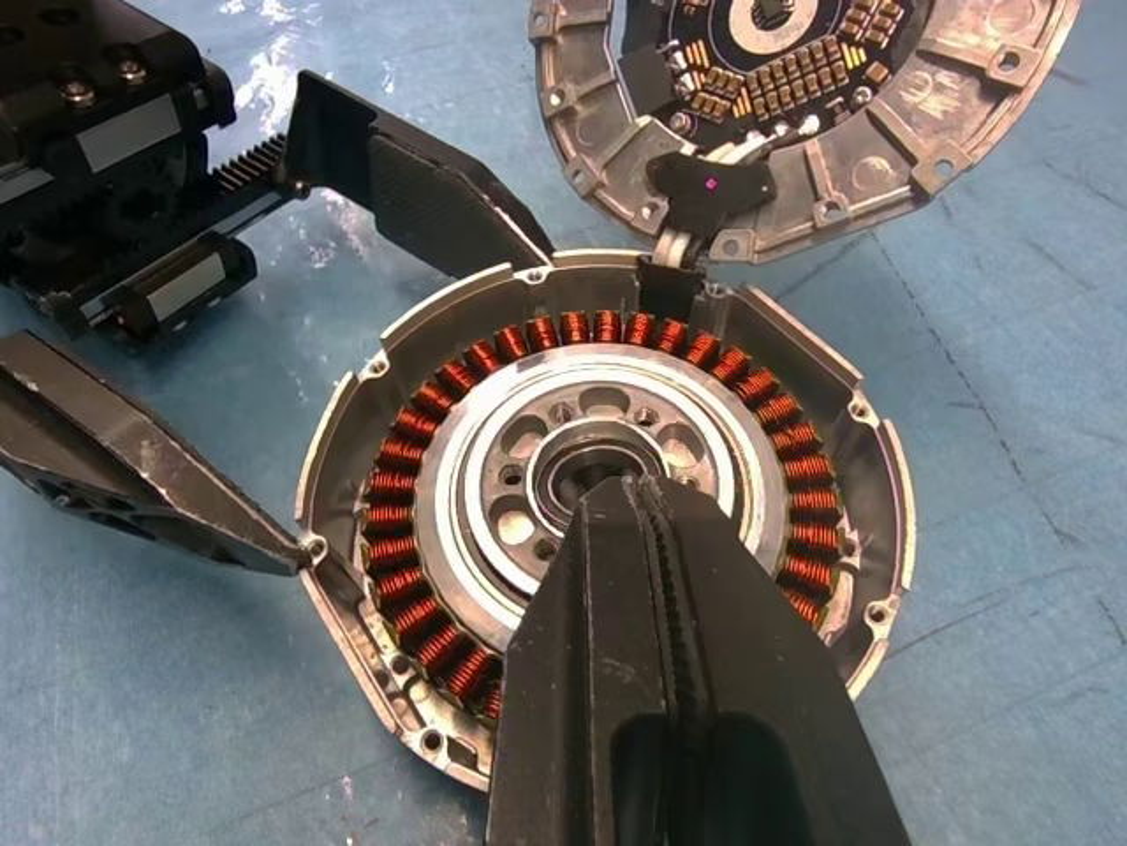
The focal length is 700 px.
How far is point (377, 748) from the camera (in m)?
0.121
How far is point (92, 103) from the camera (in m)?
0.121
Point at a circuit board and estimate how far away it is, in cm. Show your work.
Pixel: (752, 62)
Edge pixels: (671, 74), (891, 74)
Apparent size = 891 - 671 = 220 px
True size ≈ 3.7 cm
Depth = focal length · true size / apparent size = 700 · 3.7 / 220 = 11.8 cm
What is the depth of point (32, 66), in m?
0.119
